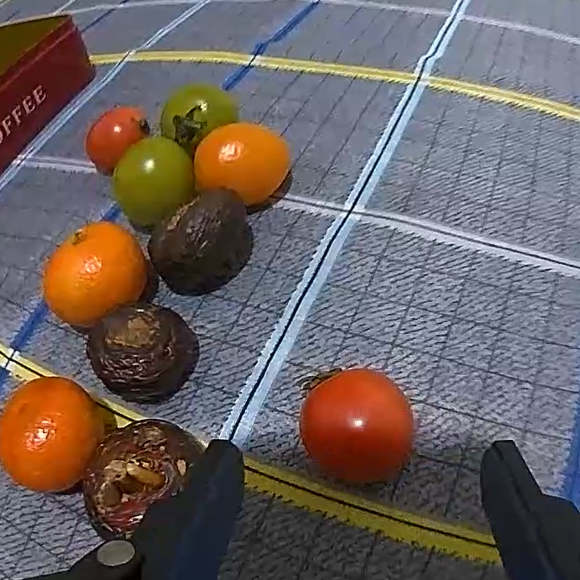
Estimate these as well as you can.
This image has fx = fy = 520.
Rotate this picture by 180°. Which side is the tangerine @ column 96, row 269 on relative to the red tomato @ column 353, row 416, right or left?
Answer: Right
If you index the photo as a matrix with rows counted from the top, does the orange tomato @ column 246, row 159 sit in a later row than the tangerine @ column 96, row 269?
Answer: No
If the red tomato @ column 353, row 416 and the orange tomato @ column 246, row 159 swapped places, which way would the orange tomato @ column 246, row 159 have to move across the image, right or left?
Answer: Right
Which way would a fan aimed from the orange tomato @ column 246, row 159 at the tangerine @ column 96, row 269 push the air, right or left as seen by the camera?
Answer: Left
